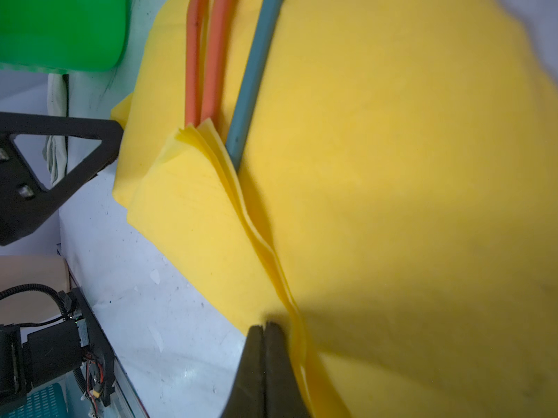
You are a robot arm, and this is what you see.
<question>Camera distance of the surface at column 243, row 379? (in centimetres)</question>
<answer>About 6.8 centimetres from the camera.</answer>
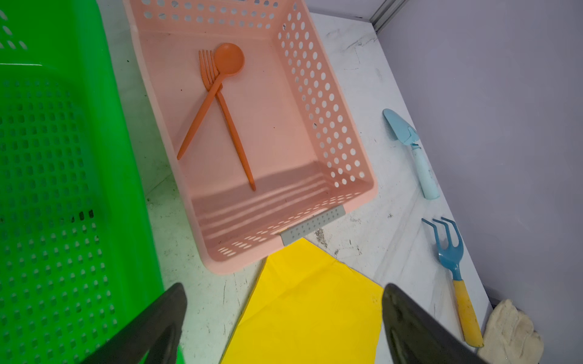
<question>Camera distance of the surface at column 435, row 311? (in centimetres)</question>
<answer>About 35.5 centimetres from the camera.</answer>
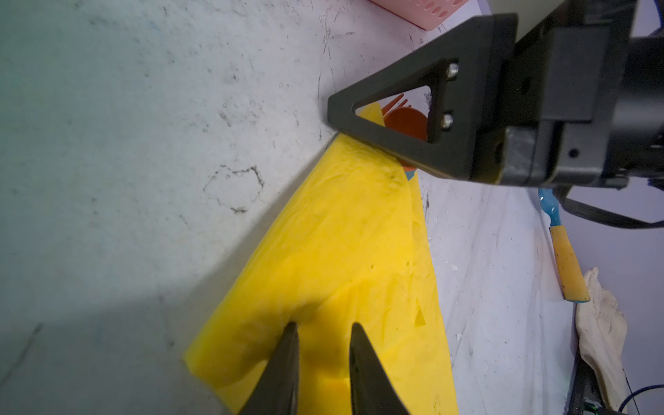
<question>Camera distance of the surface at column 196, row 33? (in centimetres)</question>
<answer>About 10.7 centimetres from the camera.</answer>
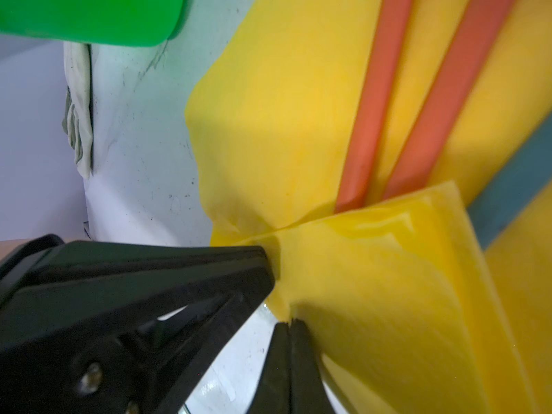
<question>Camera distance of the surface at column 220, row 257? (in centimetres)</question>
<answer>About 9.4 centimetres from the camera.</answer>
